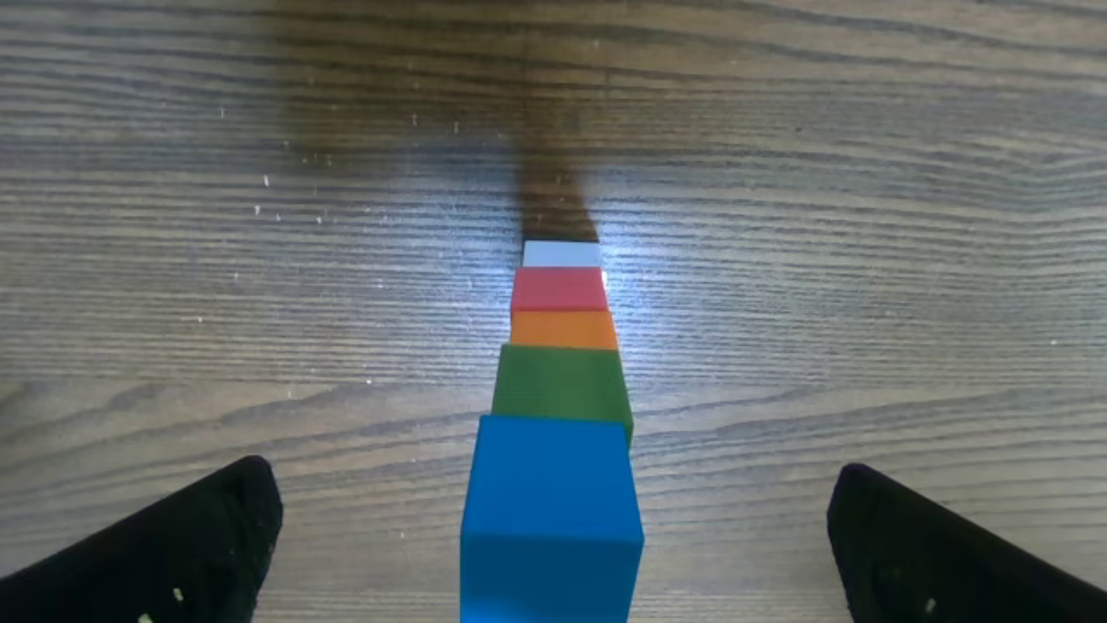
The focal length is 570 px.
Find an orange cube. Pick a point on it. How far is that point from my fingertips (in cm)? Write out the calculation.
Where the fingertips would meet: pixel (552, 491), depth ≈ 9.9 cm
Orange cube: pixel (571, 329), depth ≈ 14.0 cm
Forward = object depth − fingertip depth = 14.0 − 9.9 = 4.1 cm
Right of the fingertips ≈ 0.5 cm
Down from the fingertips ≈ -2.8 cm
Distance = √(forward² + right² + down²) = √(4.1² + 0.5² + (-2.8)²) = 5.0 cm
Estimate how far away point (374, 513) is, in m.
0.25
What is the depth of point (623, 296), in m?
0.20
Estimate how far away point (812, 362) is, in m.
0.21
